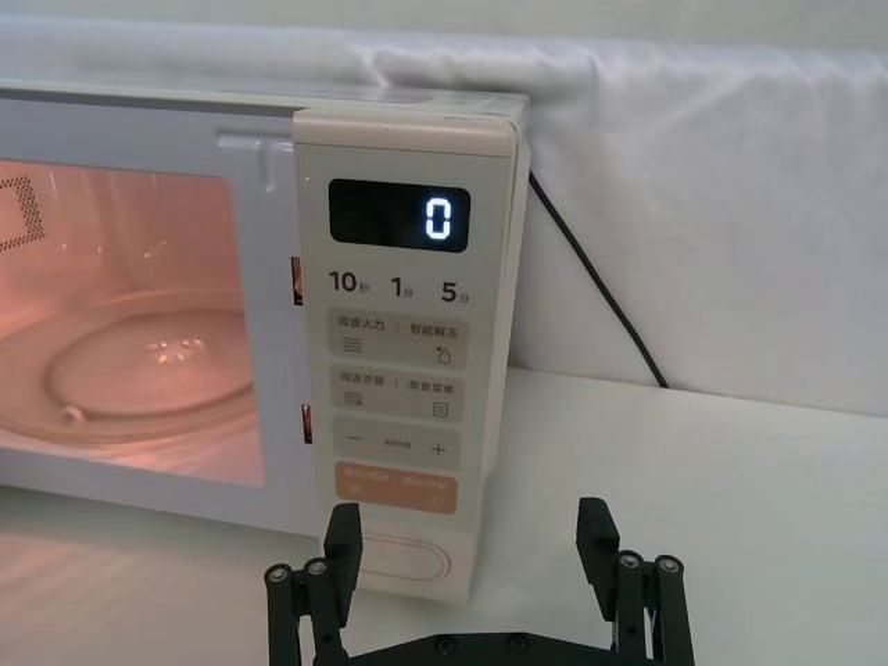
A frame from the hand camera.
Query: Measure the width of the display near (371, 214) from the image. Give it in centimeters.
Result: 2.4 cm
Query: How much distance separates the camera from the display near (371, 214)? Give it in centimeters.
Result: 20.8 cm
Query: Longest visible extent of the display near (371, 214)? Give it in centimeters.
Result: 5.4 cm
